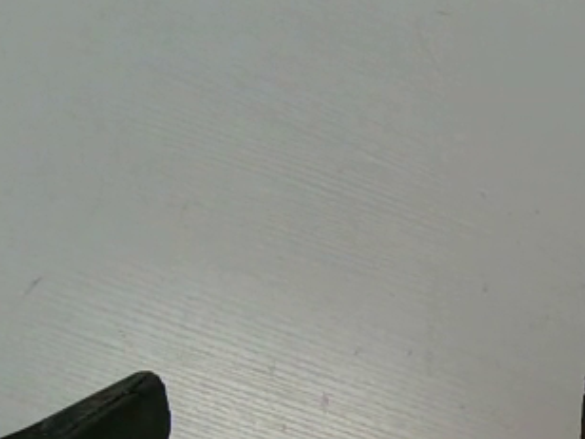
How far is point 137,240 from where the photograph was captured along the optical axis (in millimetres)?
399

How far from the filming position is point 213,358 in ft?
1.261

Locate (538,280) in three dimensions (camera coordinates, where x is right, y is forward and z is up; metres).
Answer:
(0.151, 0.443, -0.037)

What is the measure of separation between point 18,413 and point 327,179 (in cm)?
20.2

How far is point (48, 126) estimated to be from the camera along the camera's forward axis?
16.26 inches

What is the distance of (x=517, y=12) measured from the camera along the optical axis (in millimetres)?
518

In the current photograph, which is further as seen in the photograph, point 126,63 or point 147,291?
point 126,63

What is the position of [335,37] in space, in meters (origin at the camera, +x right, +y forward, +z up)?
(0.028, 0.475, 0.111)

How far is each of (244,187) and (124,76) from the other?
0.288ft

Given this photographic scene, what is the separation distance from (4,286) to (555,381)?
0.302m

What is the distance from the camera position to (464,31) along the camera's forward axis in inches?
19.70

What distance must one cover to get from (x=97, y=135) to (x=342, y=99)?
0.464ft

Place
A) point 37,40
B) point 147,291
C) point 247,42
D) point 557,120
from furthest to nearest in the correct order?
point 557,120
point 247,42
point 37,40
point 147,291

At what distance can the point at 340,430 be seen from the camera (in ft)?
1.257

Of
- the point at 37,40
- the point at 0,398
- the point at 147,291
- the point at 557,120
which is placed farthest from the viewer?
the point at 557,120

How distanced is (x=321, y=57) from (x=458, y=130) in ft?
0.312

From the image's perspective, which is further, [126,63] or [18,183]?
[126,63]

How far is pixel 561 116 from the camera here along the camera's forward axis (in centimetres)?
49.3

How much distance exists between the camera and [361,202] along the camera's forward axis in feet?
1.432

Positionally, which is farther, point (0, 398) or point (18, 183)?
point (18, 183)

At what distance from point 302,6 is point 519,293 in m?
0.220

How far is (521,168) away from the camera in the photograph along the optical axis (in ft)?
1.545

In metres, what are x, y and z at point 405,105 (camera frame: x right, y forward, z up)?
(0.071, 0.468, 0.070)
